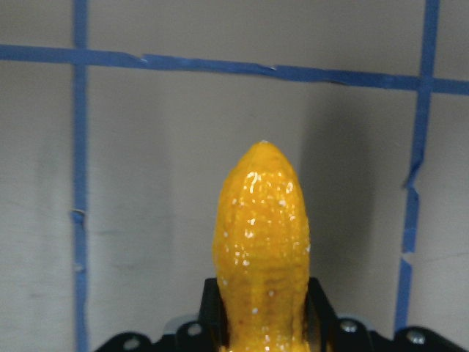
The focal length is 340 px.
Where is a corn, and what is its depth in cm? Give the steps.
Location: (261, 241)
Endpoints: (212, 246), (309, 246)
Span in the image = 309 − 212 = 97 px
Physical span ≈ 4.2 cm
Depth = focal length × physical span ÷ span in the image = 340 × 4.2 ÷ 97 = 14.7 cm
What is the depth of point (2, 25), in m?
0.222
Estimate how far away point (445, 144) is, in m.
0.238
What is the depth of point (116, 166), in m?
0.235
